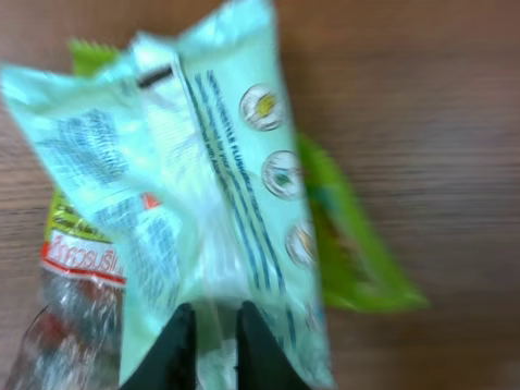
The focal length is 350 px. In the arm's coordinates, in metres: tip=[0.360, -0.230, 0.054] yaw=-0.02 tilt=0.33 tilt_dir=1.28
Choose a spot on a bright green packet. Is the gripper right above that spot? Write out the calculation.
Bright green packet: pixel (366, 287)
Where the gripper would land: (212, 305)
Error right in the picture ≈ 0.070 m
Error up in the picture ≈ -0.014 m, ignoring height (the point only appears above the landing spot because of the viewpoint)
Picture right, in the arm's axes = (cos(yaw), sin(yaw)) = (cos(-0.02), sin(-0.02)) = (1.000, -0.020)
Picture up, in the arm's axes = (-sin(yaw), cos(yaw)) = (0.020, 1.000)
Move = error right * picture right + error up * picture up = 0.070 * (1.000, -0.020) + (-0.014) * (0.020, 1.000) = (0.070, -0.015) m
New position = tip + move = (0.360, -0.230) + (0.070, -0.015) = (0.430, -0.245) m
Length of the move = sqrt(0.070^2 + (-0.015)^2) = 0.072 m
Lined up (within 0.02 m)? 0.072 >= 0.02, so no
